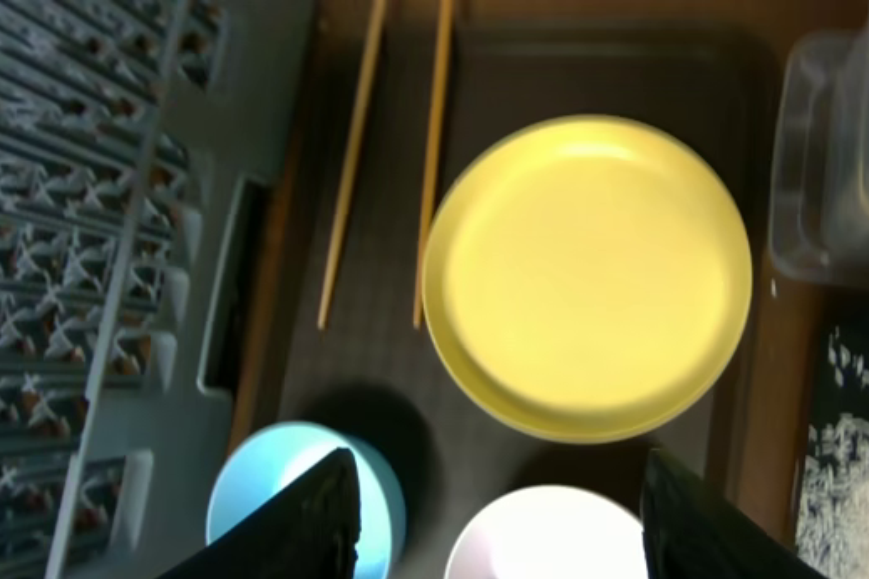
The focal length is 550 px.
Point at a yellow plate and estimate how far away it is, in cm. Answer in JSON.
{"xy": [590, 265], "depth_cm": 32.3}
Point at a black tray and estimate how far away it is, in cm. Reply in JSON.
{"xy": [683, 77], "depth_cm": 32.7}
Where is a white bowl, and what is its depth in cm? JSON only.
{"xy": [550, 546], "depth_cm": 30.4}
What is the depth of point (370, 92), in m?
0.383
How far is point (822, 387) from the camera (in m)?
0.284
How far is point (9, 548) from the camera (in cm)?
37.4
